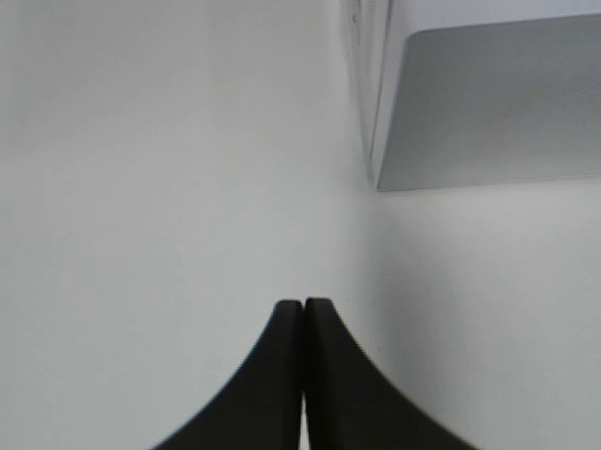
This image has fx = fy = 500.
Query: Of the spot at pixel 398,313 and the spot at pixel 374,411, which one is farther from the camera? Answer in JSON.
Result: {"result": "spot at pixel 398,313"}
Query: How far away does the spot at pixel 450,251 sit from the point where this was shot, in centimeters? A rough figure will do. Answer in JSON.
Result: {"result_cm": 43}
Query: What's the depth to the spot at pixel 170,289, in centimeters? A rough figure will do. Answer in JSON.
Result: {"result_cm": 45}
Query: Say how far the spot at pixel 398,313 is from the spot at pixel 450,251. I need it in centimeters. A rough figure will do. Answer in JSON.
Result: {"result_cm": 7}
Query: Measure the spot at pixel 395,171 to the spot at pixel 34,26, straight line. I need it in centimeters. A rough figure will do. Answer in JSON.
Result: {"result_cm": 40}
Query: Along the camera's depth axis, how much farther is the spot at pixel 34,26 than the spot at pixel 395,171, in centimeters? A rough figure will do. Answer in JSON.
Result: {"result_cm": 13}
